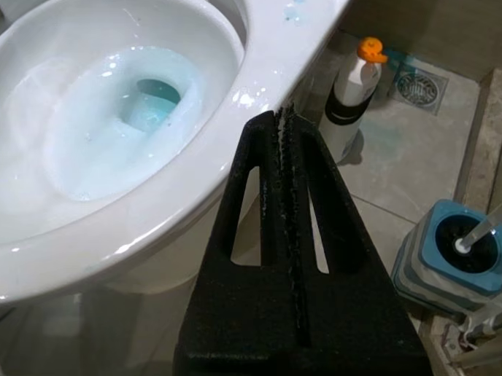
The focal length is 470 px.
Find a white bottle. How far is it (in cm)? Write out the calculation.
Location: (361, 68)
Endpoints: (331, 89), (368, 105)
Size in the image = √((368 − 331)² + (105 − 89)²) = 40 px
Real size ≈ 5.9 cm
Depth = focal length × real size ÷ size in the image = 470 × 5.9 ÷ 40 = 69.3 cm
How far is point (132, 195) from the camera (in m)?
0.359
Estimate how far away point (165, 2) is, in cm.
57.9
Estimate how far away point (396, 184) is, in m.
0.814
